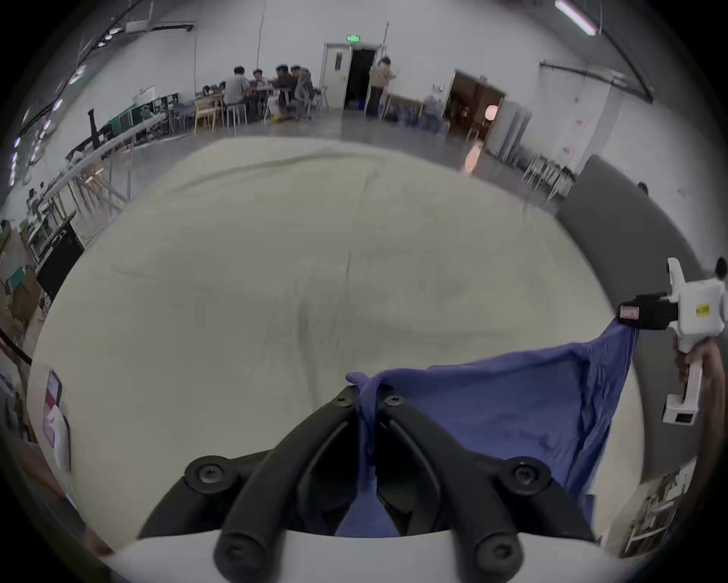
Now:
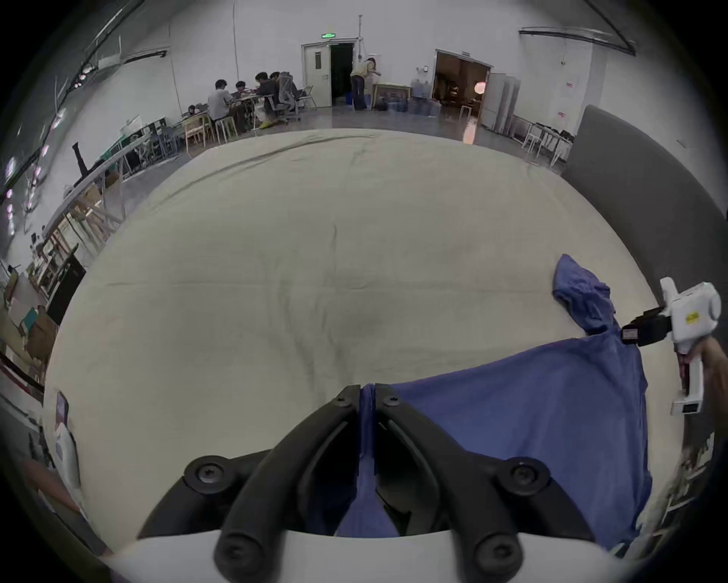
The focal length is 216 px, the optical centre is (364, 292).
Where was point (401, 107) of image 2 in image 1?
[411, 121]
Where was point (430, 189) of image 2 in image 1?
[433, 227]
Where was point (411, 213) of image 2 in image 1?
[415, 250]
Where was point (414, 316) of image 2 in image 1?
[410, 348]
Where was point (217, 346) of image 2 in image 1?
[237, 357]
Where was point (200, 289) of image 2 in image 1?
[218, 299]
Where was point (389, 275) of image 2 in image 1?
[392, 310]
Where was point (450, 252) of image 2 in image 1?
[444, 293]
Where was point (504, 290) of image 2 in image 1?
[485, 332]
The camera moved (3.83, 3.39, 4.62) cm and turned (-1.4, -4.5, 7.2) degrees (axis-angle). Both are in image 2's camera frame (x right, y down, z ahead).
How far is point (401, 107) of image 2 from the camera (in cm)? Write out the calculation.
Same point in image 1: (411, 121)
Lens distortion: too large to triangulate
Estimated depth ≈ 413.9 cm
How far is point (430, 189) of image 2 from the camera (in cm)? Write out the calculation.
Same point in image 1: (433, 227)
Lens distortion: too large to triangulate
Estimated depth ≈ 42.4 cm
